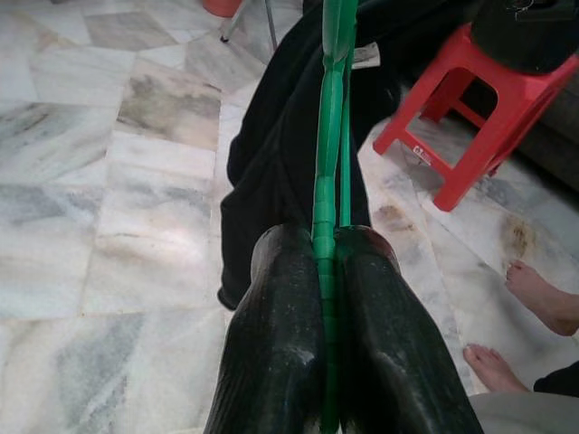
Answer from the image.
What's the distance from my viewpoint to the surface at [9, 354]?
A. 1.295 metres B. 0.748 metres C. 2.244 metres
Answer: B
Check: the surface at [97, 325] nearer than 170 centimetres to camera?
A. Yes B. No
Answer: A
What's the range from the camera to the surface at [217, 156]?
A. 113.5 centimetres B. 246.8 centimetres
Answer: A
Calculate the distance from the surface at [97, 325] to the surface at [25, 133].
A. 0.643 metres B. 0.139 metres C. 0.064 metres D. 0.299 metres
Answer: A
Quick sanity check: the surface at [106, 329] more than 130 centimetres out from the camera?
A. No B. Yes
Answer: A
